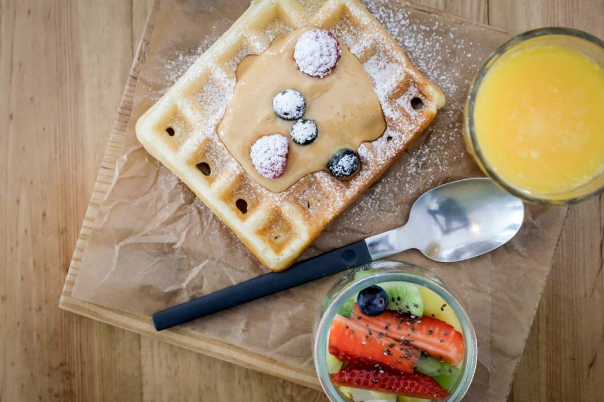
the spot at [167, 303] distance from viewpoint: 41.4 centimeters
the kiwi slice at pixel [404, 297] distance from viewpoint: 35.9 centimeters
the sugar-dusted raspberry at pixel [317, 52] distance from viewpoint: 37.8 centimeters
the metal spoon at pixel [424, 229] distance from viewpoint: 40.8 centimeters
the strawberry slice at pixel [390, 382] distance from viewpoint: 34.7 centimeters
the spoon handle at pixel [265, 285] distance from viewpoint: 40.5 centimeters
